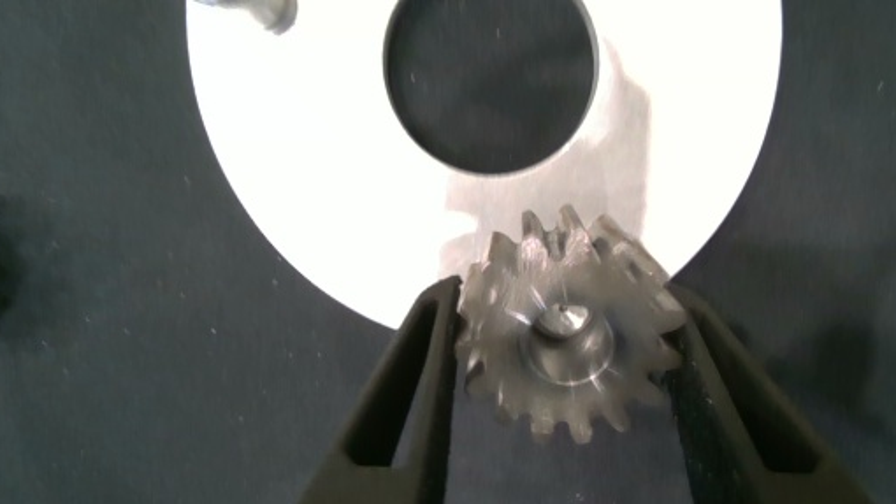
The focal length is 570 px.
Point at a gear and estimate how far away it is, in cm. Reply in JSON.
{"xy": [571, 308], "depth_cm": 10.6}
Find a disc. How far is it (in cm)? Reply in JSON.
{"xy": [376, 218], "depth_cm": 14.2}
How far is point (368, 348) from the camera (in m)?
0.16
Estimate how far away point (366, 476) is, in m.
0.07
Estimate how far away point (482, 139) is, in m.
0.14
